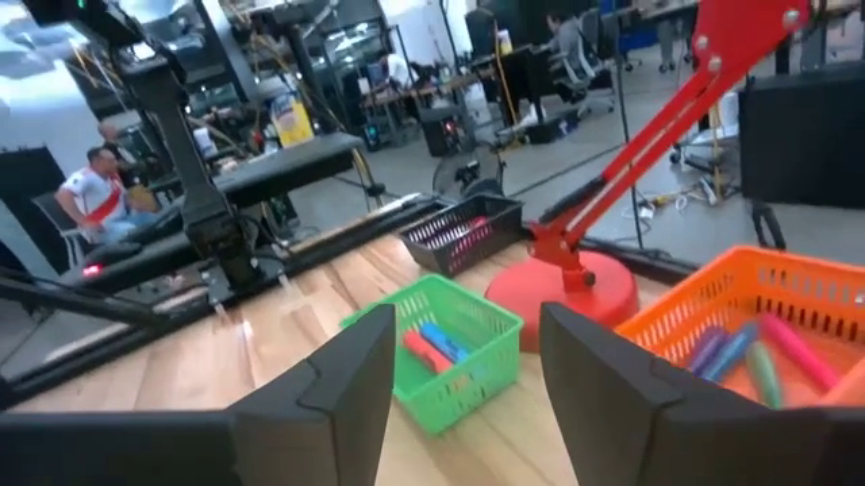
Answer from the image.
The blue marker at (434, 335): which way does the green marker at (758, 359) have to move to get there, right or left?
left
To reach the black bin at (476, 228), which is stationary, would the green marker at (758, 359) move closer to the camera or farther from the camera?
farther
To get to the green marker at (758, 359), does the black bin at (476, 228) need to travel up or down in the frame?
down
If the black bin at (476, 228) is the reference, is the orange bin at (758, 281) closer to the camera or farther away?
closer
